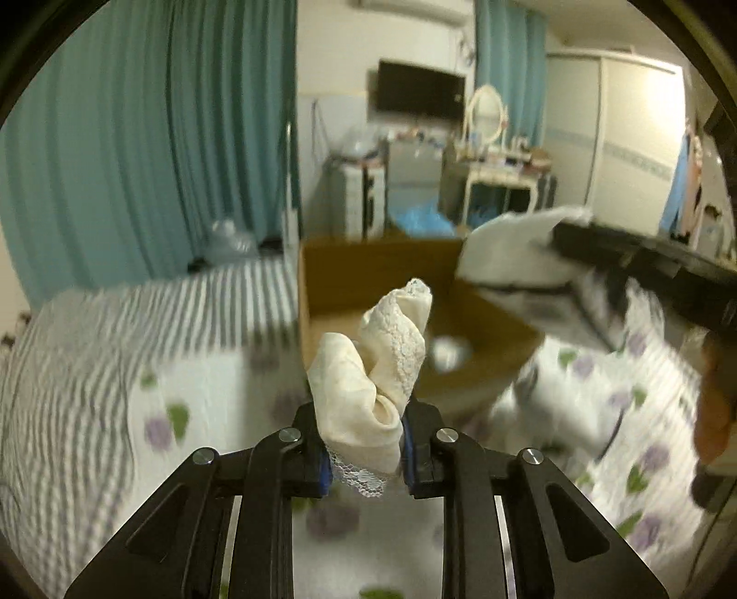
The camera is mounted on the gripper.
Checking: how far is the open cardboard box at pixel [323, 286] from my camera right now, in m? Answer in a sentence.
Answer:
The picture puts the open cardboard box at pixel [323, 286] at a depth of 0.34 meters.
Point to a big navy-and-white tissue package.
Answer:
I can't spot any big navy-and-white tissue package.
